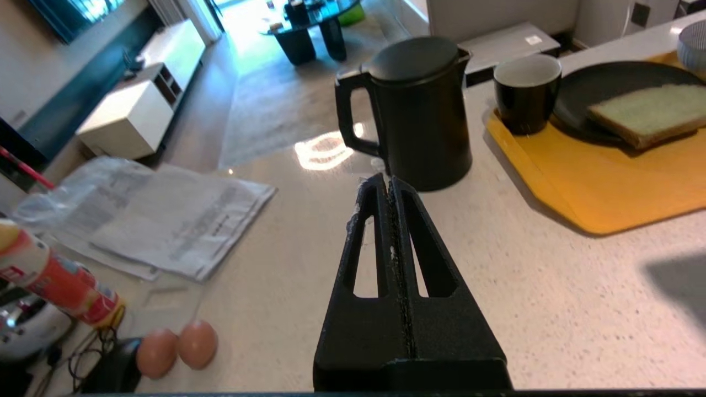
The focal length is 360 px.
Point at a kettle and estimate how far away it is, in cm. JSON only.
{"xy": [418, 110], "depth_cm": 46.2}
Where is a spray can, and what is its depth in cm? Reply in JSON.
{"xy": [54, 275], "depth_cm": 48.6}
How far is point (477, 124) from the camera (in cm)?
63.7
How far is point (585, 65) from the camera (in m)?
0.647
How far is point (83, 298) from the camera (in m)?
0.527
